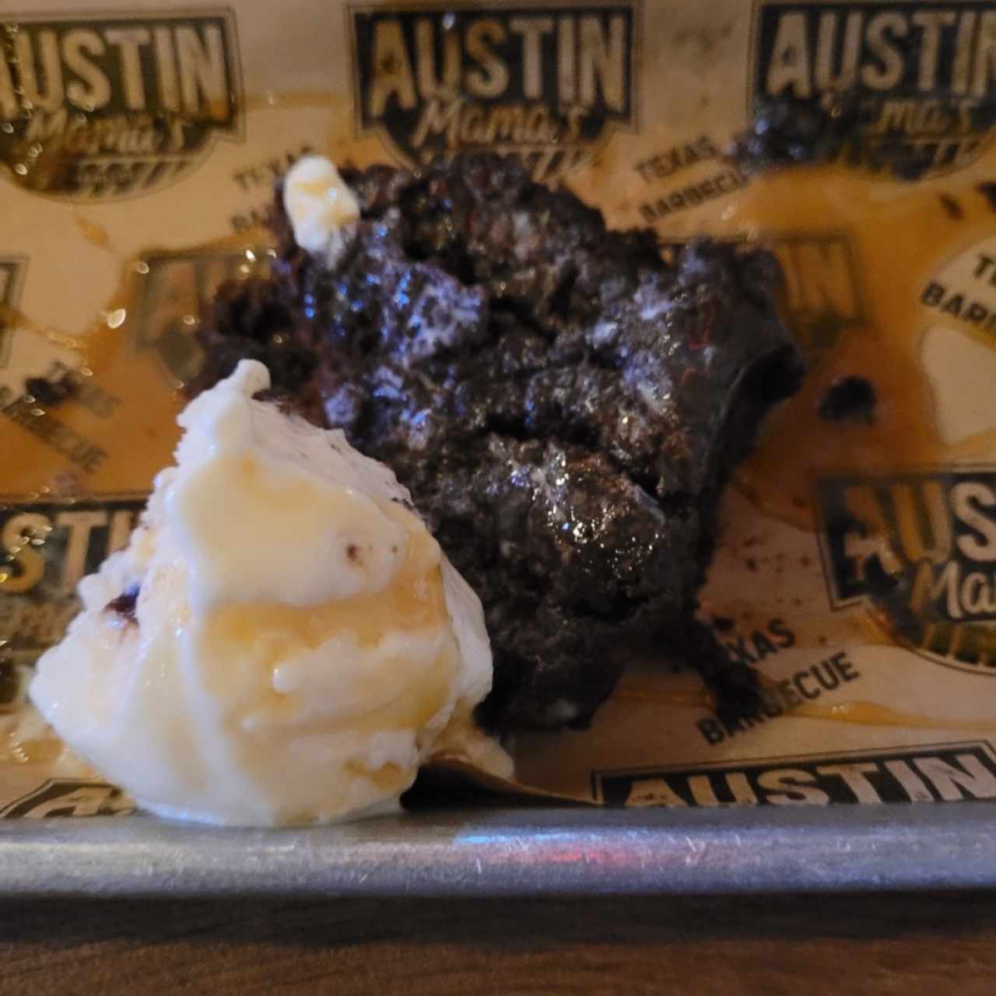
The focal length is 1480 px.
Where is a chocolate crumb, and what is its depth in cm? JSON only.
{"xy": [796, 132], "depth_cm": 25.7}
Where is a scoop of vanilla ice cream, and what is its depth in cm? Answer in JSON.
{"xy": [269, 632], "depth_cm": 18.0}
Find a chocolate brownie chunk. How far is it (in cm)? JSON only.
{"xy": [532, 405], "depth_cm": 21.0}
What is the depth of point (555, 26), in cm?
25.4
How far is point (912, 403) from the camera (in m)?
0.241
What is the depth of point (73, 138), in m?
0.259
